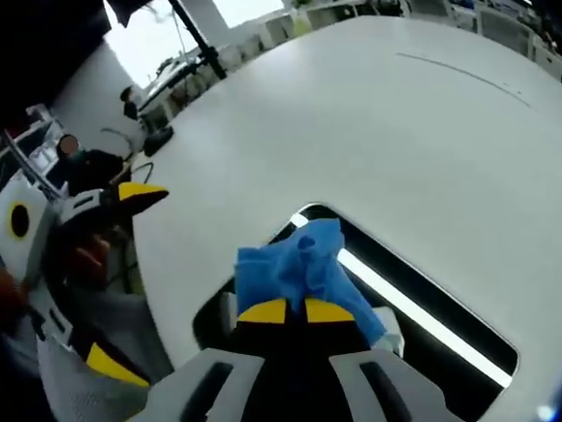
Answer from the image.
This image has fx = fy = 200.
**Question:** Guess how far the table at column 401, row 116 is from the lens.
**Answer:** 18.8 centimetres.

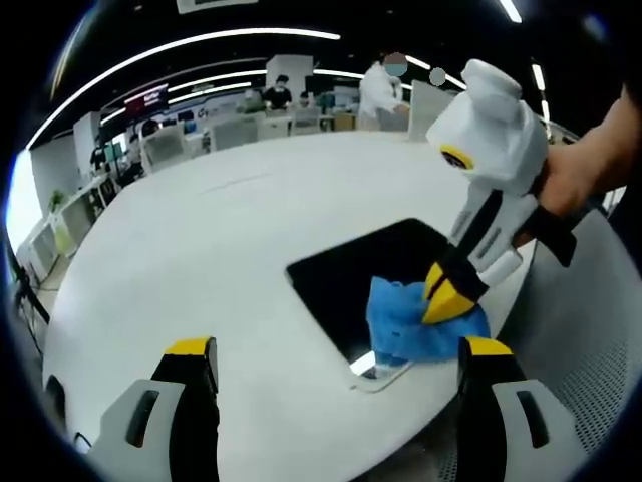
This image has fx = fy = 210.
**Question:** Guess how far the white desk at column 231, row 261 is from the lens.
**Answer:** 26.4 centimetres.

